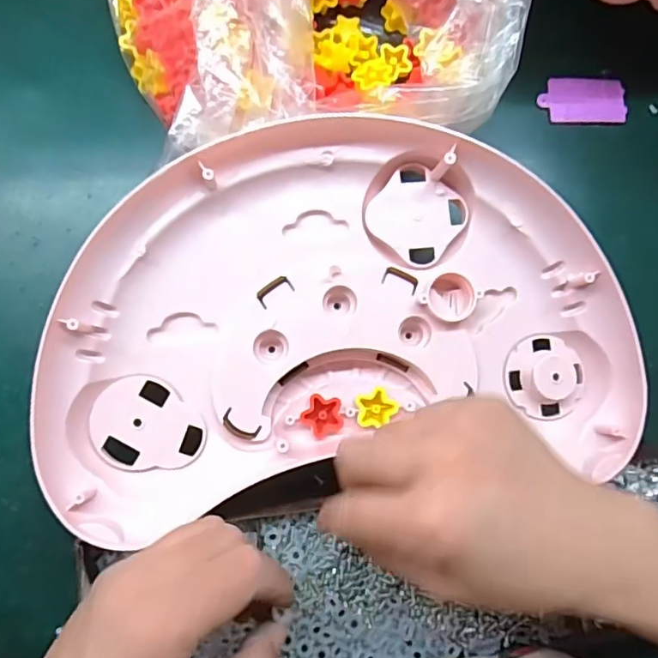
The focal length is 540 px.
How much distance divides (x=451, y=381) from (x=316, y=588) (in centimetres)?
14.7

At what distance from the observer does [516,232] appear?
1.134 feet

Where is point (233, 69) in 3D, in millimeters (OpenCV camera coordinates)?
(-54, -146, 304)

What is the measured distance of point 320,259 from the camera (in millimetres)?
336

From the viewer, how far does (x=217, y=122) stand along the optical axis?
31.5 cm

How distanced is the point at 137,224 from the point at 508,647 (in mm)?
329

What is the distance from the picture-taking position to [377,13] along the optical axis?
1.316 ft

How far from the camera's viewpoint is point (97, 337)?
1.028ft

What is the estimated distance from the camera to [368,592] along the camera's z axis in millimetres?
319

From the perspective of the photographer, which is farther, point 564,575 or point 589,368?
point 589,368

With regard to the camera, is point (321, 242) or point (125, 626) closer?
point (125, 626)

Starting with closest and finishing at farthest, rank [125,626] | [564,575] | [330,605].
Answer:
1. [125,626]
2. [564,575]
3. [330,605]

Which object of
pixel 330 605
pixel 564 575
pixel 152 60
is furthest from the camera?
pixel 152 60

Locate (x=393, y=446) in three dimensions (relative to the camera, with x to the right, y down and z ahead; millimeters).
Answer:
(29, 53, 242)

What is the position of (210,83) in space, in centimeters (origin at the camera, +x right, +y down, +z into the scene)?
(-6.6, -13.7, 30.2)

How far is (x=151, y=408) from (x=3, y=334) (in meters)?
0.12

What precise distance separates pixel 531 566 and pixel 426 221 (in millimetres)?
210

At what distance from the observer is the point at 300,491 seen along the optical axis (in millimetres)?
327

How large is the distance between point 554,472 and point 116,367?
0.24m

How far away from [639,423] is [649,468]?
0.156 feet

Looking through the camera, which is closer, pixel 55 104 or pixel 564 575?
pixel 564 575

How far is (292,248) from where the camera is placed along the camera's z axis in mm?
338

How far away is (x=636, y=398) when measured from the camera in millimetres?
318
